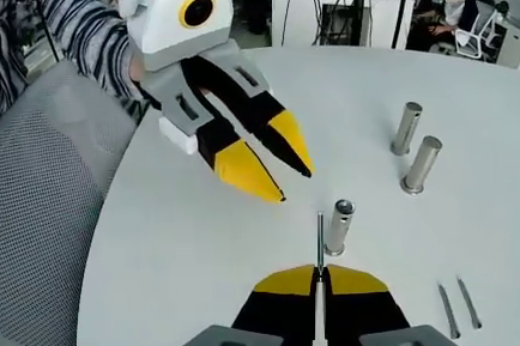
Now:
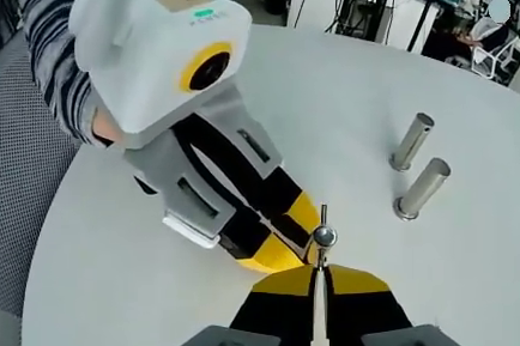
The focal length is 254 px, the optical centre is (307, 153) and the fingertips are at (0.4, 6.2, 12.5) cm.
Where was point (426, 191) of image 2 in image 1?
[425, 166]
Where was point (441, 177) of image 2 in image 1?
[435, 151]
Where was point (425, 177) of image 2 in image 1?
[422, 155]
